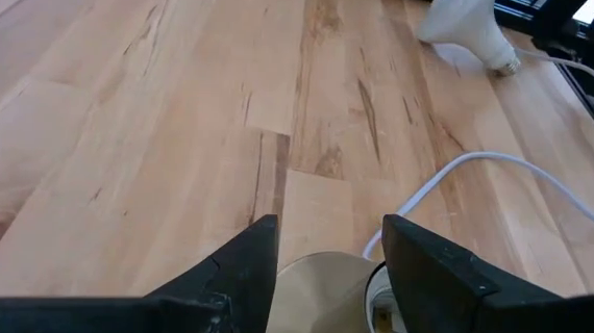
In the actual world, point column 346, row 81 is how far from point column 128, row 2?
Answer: About 20.2 cm
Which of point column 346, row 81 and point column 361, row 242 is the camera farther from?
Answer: Point column 346, row 81
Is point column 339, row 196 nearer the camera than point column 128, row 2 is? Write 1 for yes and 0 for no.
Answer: 1
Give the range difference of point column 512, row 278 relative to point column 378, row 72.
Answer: About -26.8 cm
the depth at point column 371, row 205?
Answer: About 22.8 cm
